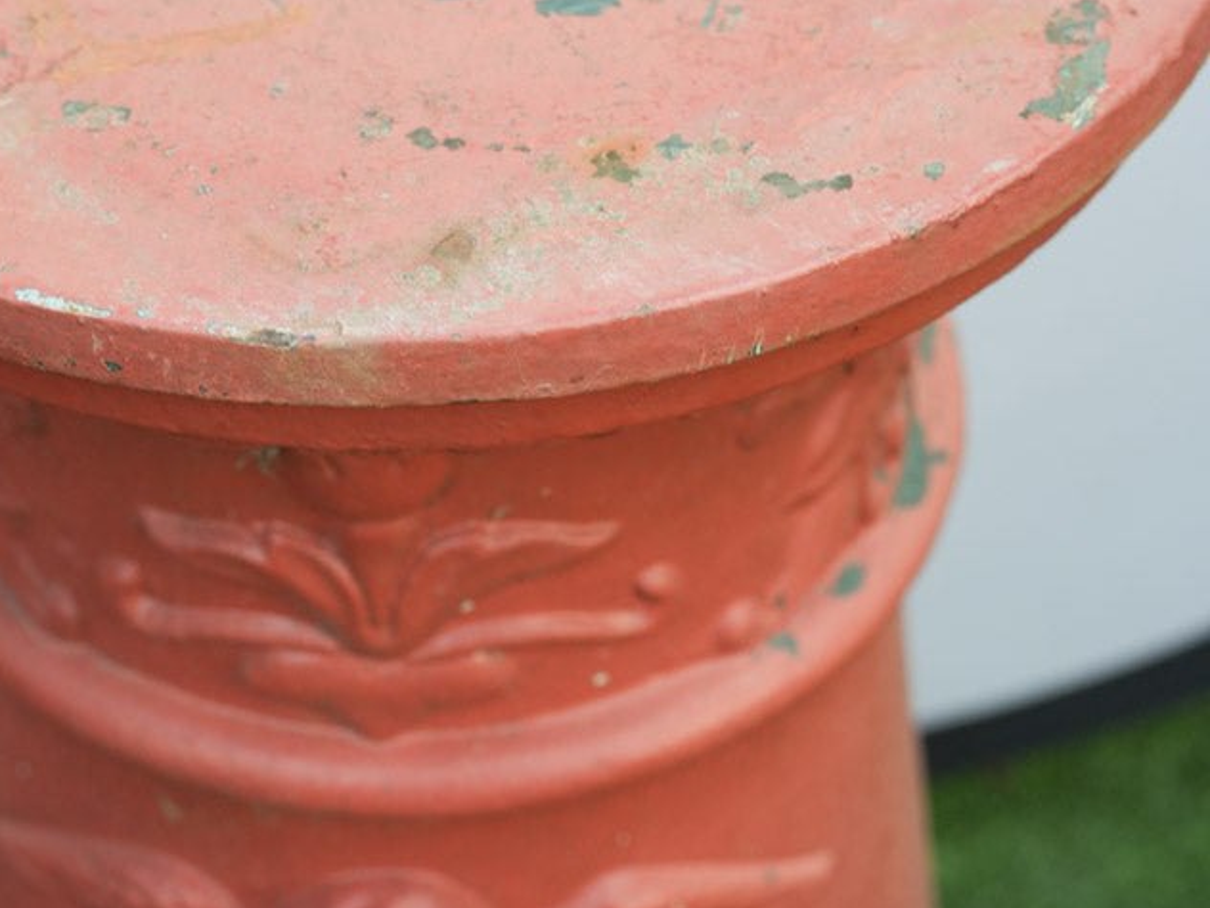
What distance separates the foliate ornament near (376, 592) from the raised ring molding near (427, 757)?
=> 4.5 centimetres
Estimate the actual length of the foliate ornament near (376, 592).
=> 11.1 centimetres
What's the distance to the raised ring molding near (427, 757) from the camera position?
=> 65.0 centimetres
